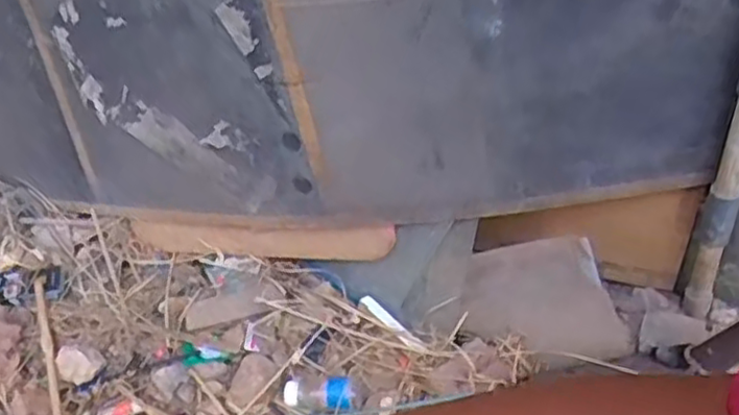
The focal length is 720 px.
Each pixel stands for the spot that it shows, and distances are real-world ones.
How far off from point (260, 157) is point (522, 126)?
1.101 ft

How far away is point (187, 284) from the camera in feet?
3.46

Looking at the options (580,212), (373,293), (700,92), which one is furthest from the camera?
(373,293)

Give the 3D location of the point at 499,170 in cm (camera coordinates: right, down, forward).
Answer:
(15.9, -4.5, 87.9)

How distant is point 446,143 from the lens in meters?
0.89

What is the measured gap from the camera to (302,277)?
1070 mm

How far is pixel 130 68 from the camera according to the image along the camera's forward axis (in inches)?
38.36

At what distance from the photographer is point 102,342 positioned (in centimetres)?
101.0

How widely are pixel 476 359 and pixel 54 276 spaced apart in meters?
0.65

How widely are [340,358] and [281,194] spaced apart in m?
0.23

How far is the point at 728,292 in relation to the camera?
3.188ft

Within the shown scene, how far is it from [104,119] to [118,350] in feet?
1.11

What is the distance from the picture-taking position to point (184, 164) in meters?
1.01

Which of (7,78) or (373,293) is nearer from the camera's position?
(373,293)

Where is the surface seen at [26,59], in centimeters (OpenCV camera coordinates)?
(-52.2, -22.5, 109.1)

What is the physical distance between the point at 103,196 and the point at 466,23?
27.02 inches

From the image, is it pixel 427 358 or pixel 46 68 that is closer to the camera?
pixel 427 358

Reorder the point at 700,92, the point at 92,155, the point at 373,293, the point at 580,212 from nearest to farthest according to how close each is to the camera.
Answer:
the point at 700,92 → the point at 580,212 → the point at 373,293 → the point at 92,155

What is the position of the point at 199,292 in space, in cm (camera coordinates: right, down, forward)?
(-24.7, 12.4, 104.3)

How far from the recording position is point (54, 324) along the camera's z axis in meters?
1.03

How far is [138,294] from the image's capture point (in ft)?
3.44

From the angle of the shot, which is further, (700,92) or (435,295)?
(435,295)

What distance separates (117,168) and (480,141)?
0.57 m
